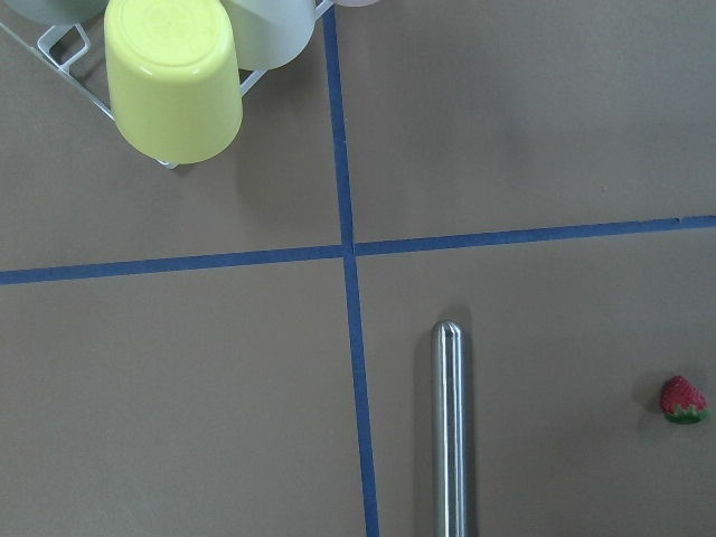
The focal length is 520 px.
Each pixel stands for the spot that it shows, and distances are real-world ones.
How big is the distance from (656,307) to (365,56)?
11.86 inches

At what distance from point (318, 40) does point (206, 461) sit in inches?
12.99

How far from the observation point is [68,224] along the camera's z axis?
15.20 inches

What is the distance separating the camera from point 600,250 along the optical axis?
1.342 ft

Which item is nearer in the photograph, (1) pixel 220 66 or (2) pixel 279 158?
(1) pixel 220 66

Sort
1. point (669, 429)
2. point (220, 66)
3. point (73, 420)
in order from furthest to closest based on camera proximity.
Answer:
point (669, 429) → point (73, 420) → point (220, 66)

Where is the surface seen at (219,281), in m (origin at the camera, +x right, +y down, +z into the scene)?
(-0.104, 0.007, 0.392)

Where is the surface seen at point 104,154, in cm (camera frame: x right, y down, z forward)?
(-19.0, -8.7, 38.9)

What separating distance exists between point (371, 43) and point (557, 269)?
0.746ft

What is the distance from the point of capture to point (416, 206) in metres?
0.402

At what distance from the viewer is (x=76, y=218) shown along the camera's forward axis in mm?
387

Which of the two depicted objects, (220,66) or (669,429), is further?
(669,429)

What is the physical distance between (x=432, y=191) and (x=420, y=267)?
0.196 feet

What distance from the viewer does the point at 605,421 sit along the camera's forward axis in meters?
0.406

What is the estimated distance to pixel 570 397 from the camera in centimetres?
40.5

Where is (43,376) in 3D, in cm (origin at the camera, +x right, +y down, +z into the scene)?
(-23.3, 7.7, 38.2)

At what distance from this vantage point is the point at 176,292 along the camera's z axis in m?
0.389

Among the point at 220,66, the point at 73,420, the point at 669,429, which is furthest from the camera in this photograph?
the point at 669,429

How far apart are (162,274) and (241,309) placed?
64 mm

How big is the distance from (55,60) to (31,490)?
0.318 metres

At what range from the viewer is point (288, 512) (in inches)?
15.37

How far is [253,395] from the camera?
0.391 m

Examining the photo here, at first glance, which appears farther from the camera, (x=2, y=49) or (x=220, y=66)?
(x=2, y=49)
